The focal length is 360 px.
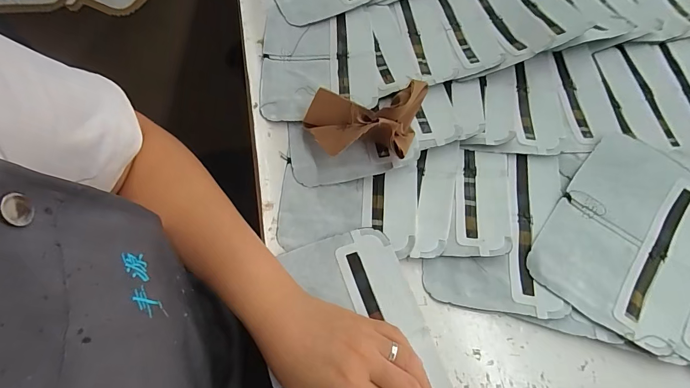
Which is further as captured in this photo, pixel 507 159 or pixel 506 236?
pixel 507 159

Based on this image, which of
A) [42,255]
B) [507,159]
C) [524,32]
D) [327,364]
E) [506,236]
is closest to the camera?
[42,255]

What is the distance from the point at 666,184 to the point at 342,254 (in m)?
0.33

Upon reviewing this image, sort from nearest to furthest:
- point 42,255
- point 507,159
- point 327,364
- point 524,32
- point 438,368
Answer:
1. point 42,255
2. point 327,364
3. point 438,368
4. point 507,159
5. point 524,32

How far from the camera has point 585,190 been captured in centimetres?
35.4

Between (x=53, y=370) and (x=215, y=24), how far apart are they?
0.65m

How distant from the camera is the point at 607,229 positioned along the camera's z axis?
1.105ft

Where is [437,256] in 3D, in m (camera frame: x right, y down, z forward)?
(0.084, 0.057, 0.324)

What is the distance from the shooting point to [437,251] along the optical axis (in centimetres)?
32.6

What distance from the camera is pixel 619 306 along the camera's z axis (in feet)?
1.00

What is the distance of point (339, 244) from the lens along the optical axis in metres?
0.32

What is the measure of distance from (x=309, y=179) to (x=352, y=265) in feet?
0.31

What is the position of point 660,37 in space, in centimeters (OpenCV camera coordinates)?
(38.6, -19.2, 43.5)

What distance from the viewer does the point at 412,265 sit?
32.2cm

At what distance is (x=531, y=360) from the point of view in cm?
29.4

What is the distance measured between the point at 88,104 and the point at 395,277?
0.875ft

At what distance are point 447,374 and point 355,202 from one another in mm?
166

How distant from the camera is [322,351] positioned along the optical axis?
0.24 meters

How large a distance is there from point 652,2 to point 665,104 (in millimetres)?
166

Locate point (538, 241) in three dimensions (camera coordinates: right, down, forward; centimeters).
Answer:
(18.2, 4.4, 33.4)

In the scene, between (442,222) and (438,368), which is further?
(442,222)

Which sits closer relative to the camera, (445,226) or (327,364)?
(327,364)

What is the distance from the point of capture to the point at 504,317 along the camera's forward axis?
1.007 ft
